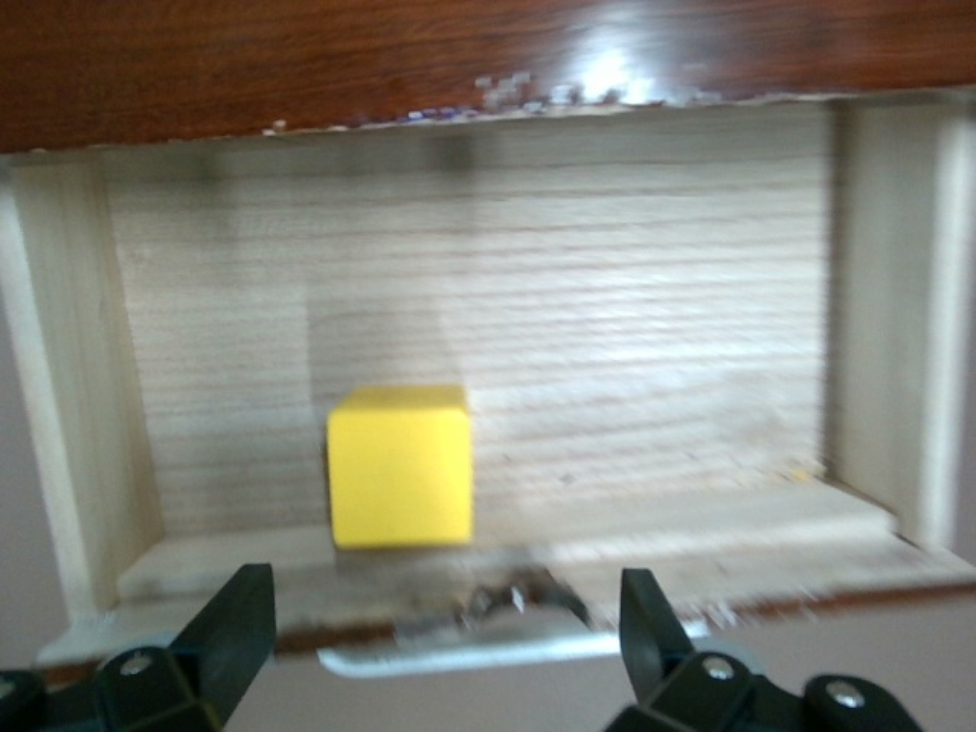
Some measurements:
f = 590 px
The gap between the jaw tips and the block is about 55 mm.
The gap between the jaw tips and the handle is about 75 mm.
